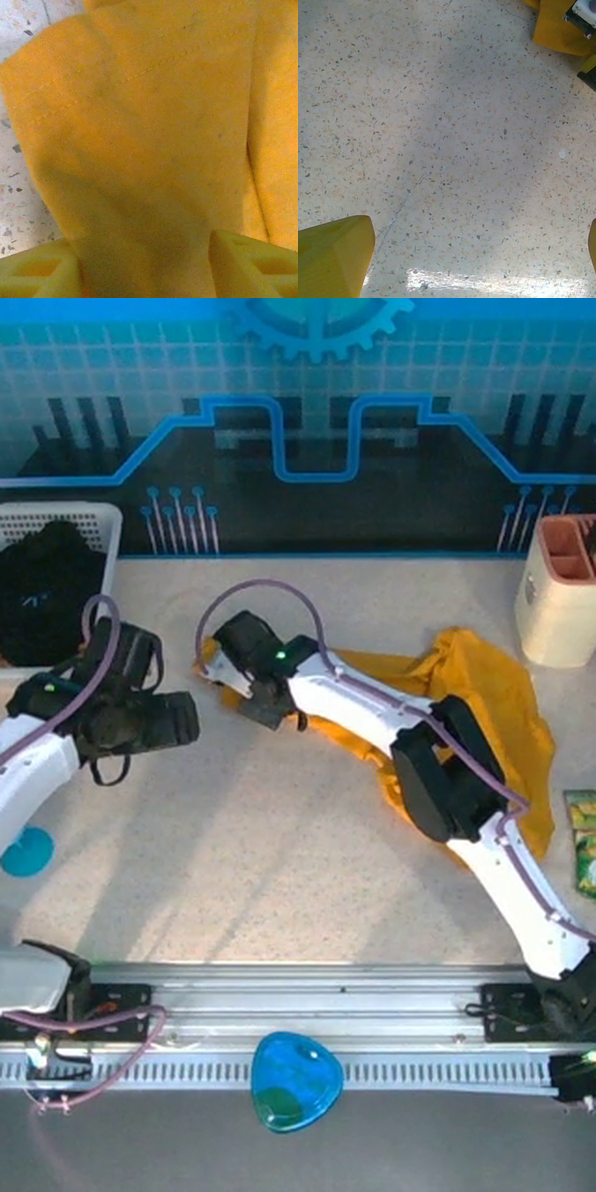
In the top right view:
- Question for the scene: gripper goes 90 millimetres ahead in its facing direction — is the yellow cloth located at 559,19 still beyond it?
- Yep.
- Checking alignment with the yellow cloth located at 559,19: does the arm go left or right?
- Right!
